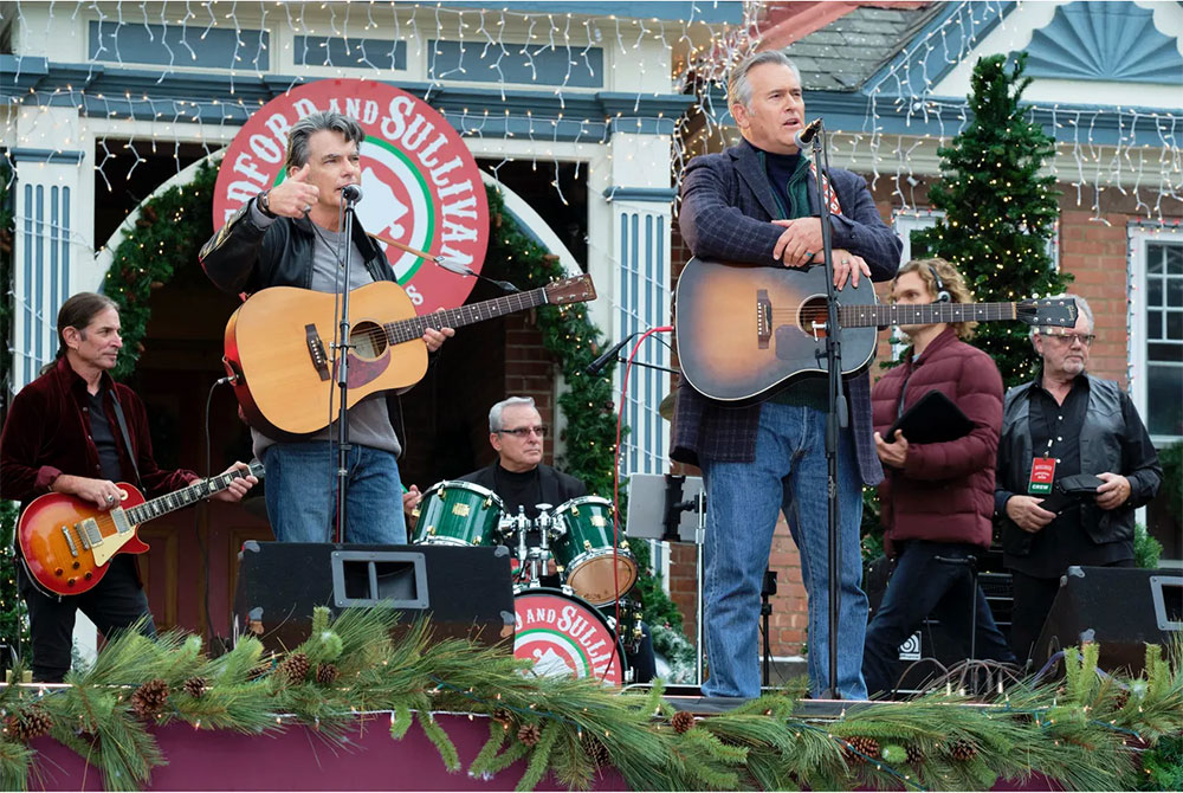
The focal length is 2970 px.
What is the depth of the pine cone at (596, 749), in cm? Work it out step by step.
Edges: (583, 730), (605, 766)
Physical size parallel to the image plane: about 8.4 cm
Size in the image = sqrt((605 - 583)^2 + (766 - 730)^2) = 42 px
Depth = focal length * physical size / size in the image = 2970 * 8.4 / 42 = 594.0 cm
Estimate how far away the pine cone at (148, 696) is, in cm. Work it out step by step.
Edges: (152, 679), (151, 719)
Physical size parallel to the image plane: about 7.5 cm
Size in the image = sqrt((152 - 151)^2 + (719 - 679)^2) = 40 px
Depth = focal length * physical size / size in the image = 2970 * 7.5 / 40 = 556.9 cm
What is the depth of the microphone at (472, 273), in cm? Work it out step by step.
Edges: (432, 259), (518, 291)
Physical size parallel to the image plane: about 30.1 cm
Size in the image = sqrt((518 - 432)^2 + (291 - 259)^2) = 92 px
Depth = focal length * physical size / size in the image = 2970 * 30.1 / 92 = 971.7 cm
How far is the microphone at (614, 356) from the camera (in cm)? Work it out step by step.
Edges: (588, 375), (637, 332)
Physical size parallel to the image plane: about 26.1 cm
Size in the image = sqrt((637 - 588)^2 + (375 - 332)^2) = 65 px
Depth = focal length * physical size / size in the image = 2970 * 26.1 / 65 = 1192.6 cm
